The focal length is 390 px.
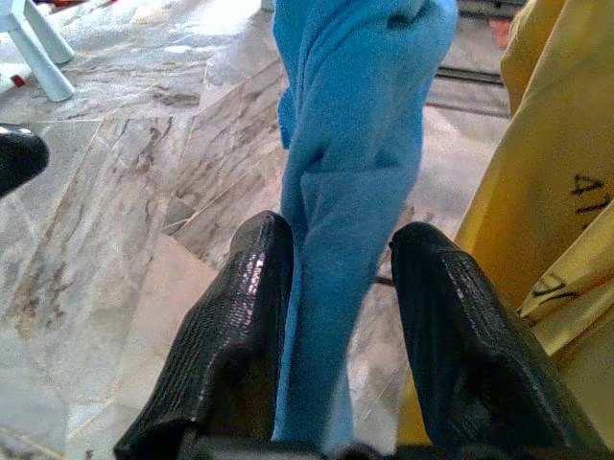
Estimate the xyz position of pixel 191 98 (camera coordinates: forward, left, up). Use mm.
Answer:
(1250, 376, 417)

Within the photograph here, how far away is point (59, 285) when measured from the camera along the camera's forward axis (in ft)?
2.915

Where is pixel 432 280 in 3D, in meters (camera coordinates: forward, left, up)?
(0.074, -0.024, -0.010)

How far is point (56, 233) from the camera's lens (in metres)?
0.970

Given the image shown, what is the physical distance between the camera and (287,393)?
0.091 meters

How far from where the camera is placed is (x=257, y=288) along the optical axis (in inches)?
2.66

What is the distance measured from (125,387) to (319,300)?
817 millimetres

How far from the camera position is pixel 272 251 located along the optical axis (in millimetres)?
80

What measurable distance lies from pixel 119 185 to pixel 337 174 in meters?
1.100

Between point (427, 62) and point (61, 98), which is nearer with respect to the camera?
point (427, 62)

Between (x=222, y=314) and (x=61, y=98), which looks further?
(x=61, y=98)

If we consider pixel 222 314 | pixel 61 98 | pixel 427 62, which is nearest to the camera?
pixel 222 314

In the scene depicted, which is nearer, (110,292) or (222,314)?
(222,314)

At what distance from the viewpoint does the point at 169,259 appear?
2.989 feet

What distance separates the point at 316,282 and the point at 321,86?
0.140 ft

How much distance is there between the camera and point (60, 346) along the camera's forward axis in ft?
2.652

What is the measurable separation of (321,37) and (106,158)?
1197mm

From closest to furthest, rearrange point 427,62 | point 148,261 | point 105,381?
1. point 427,62
2. point 105,381
3. point 148,261

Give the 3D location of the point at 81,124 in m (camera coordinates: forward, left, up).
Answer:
(1.207, 0.711, 0.323)

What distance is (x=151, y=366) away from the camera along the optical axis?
0.776 metres

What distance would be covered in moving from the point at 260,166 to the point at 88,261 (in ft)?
1.599

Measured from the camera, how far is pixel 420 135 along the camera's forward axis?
0.305 ft

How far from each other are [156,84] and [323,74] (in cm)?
139.9
